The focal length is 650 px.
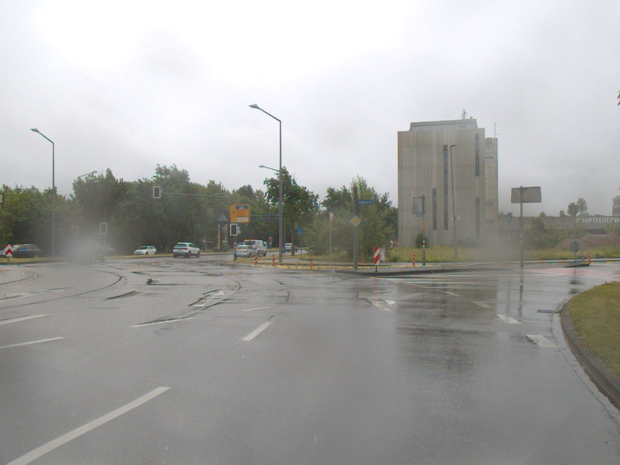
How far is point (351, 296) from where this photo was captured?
3062cm

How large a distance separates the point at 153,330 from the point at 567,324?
6698mm

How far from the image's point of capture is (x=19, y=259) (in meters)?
51.1

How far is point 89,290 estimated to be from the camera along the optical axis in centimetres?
1786

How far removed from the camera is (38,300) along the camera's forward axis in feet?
47.1

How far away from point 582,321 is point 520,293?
82.4ft

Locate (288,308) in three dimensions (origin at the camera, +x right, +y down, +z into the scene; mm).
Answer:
(-439, 1503, 13640)

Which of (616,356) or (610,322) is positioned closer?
(616,356)

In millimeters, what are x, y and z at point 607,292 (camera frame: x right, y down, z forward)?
(7798, 1508, 16880)

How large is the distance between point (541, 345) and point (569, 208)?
3075 centimetres

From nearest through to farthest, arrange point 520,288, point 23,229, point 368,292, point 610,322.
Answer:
point 610,322 < point 368,292 < point 520,288 < point 23,229

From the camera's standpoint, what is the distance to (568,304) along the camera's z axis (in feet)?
45.7

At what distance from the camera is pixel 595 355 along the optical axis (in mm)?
7805

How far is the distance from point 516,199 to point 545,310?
22737 mm

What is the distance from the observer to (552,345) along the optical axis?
9093 millimetres

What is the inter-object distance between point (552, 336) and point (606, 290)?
8561 millimetres

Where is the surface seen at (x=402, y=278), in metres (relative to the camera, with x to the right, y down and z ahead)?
(3.57, 1.71, 25.09)

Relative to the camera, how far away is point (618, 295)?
16.3m

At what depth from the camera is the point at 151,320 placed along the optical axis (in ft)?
37.3

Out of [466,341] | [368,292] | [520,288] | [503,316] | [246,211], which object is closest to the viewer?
[466,341]

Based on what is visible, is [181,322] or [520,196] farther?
[520,196]

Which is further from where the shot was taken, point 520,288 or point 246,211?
point 246,211

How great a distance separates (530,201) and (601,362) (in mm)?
29192
